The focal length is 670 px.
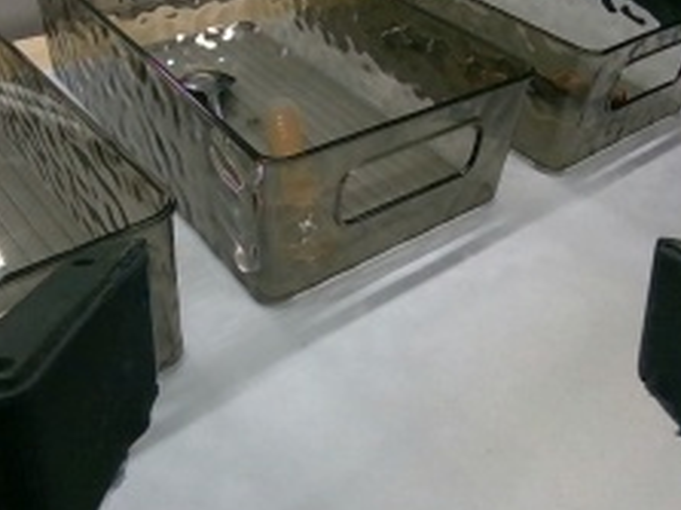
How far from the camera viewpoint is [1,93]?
331 millimetres

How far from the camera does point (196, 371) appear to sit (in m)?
0.26

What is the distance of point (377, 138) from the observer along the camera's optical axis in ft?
0.84

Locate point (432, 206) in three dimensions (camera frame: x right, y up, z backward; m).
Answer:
(0.044, 0.023, -0.316)

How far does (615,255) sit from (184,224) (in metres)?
0.21

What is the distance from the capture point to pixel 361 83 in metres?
0.42

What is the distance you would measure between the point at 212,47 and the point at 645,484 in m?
0.38

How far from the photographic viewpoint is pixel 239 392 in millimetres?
252

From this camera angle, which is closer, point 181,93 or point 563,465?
point 563,465

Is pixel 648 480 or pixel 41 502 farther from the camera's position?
pixel 648 480

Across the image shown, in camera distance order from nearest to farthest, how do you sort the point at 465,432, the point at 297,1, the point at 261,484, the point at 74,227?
the point at 261,484
the point at 465,432
the point at 74,227
the point at 297,1

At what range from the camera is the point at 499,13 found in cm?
35.6

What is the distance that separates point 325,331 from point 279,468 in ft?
0.21

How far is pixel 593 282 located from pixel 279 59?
0.26m

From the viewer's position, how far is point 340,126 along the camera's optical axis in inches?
15.56

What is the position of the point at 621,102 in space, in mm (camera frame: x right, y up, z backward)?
(163, 89, -379)

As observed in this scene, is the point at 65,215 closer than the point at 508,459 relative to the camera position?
No

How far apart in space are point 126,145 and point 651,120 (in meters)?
0.33

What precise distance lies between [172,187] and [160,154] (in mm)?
17

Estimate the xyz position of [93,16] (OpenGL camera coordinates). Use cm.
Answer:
(-12.1, 11.7, -32.0)

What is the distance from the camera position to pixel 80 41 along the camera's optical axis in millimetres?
350

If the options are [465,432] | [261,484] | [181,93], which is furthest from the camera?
[181,93]

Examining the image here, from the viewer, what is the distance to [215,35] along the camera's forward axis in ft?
1.56
